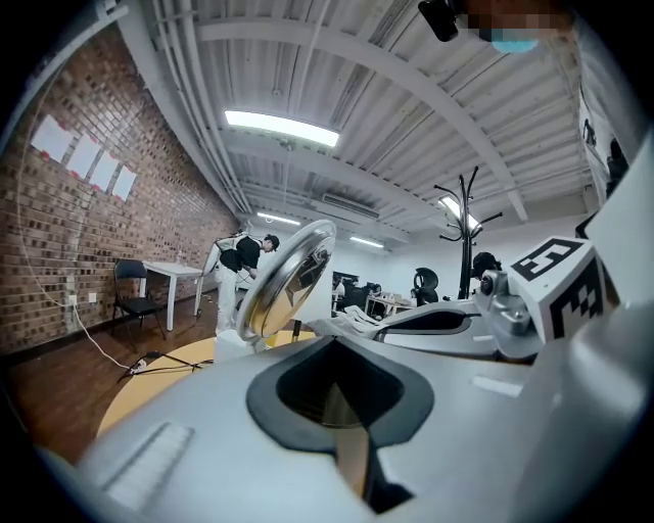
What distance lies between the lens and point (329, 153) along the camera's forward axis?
2.246 m

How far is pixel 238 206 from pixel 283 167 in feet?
7.167

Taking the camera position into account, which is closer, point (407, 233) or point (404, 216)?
point (404, 216)

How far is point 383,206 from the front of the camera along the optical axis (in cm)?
357.3

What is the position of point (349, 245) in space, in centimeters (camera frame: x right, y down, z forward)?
(64.6, -50.8, 490.5)

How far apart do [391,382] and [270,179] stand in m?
3.971

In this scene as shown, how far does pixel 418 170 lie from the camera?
7.047 ft

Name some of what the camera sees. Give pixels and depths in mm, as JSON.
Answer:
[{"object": "teapot lid", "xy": [288, 279], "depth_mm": 97}]

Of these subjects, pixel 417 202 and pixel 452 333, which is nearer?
pixel 452 333

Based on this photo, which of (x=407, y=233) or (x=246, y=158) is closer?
(x=246, y=158)

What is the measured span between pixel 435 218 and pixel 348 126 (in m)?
2.671

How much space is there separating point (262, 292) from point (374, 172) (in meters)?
3.009

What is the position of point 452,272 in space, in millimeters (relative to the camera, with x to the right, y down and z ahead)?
(2969, 262, 3185)

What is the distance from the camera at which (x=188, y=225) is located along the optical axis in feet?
7.029

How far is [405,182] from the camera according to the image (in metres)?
2.534

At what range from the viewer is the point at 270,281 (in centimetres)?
8.9

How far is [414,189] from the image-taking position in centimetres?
265.8

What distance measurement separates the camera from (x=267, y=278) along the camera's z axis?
0.287 ft
